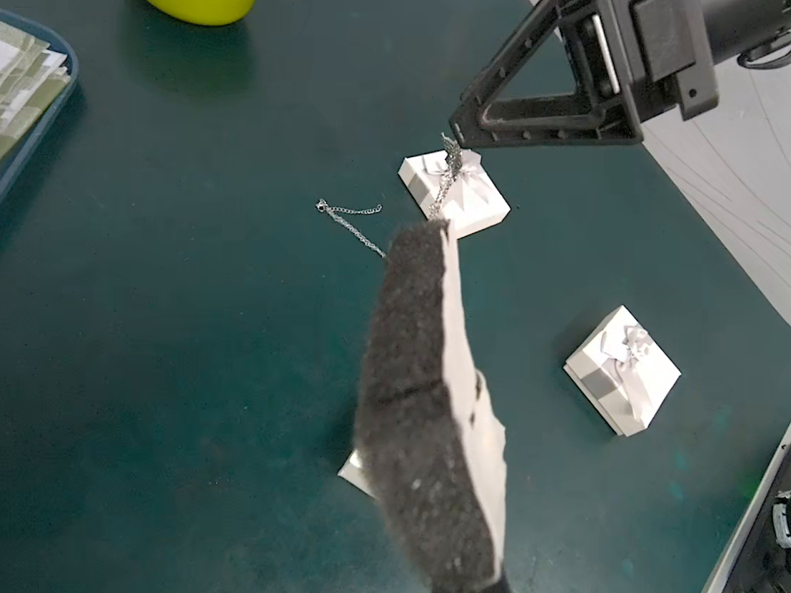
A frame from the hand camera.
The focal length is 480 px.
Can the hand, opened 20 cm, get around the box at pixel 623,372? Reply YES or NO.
YES
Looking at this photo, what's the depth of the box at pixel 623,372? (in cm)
38.6 cm
